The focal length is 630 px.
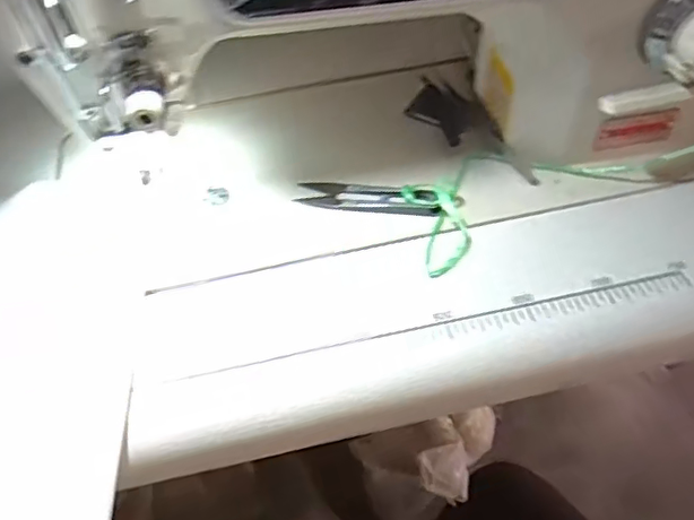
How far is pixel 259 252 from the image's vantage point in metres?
0.42

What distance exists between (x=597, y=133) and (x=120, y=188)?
0.33 meters

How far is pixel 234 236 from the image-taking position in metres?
0.42

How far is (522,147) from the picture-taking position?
43.5cm

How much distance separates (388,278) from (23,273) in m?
0.22

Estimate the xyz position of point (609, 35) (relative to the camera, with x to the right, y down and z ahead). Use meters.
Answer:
(0.154, -0.132, 0.370)

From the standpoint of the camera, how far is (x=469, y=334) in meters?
0.36

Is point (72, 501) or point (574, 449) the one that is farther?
point (574, 449)

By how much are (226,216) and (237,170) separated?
0.139 feet

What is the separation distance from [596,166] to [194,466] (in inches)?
12.72

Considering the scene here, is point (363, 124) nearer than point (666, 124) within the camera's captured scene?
No

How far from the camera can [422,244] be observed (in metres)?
0.41

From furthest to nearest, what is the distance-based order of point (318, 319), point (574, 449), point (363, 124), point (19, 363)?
1. point (574, 449)
2. point (363, 124)
3. point (318, 319)
4. point (19, 363)

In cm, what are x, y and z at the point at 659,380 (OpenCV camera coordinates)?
(33.9, 13.1, 68.4)

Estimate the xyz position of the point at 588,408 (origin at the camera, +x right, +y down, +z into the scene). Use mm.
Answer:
(292, 180, 763)

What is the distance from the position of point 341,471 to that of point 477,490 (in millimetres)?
383

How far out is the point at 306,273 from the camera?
0.41 m

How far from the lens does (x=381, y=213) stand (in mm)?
423

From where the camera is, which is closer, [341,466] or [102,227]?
[102,227]

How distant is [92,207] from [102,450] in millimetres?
171

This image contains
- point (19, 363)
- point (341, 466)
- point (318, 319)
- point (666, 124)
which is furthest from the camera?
point (341, 466)

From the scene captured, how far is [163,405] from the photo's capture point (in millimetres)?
347

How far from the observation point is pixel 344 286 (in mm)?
396
